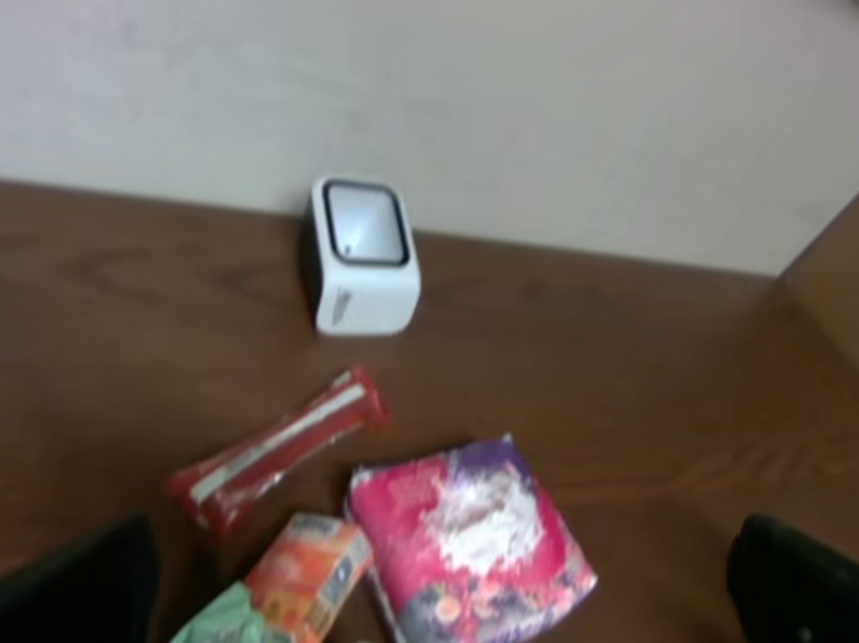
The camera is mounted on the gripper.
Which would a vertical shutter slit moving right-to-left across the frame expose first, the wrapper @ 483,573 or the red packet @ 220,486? The wrapper
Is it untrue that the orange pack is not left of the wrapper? Yes
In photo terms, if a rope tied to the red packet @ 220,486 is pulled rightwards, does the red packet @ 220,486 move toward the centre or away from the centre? Toward the centre
